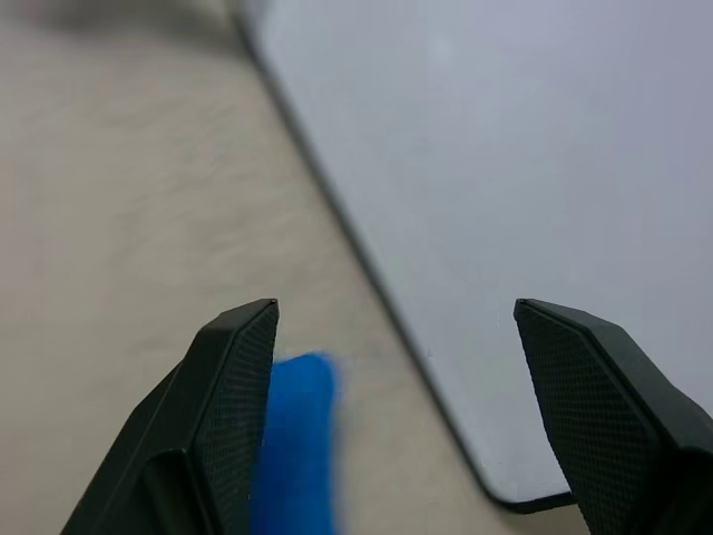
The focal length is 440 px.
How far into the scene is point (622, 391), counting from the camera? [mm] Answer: About 65 millimetres.
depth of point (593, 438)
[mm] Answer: About 72 millimetres.
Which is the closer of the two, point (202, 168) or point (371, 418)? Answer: Point (371, 418).
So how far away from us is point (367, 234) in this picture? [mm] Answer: About 195 millimetres.
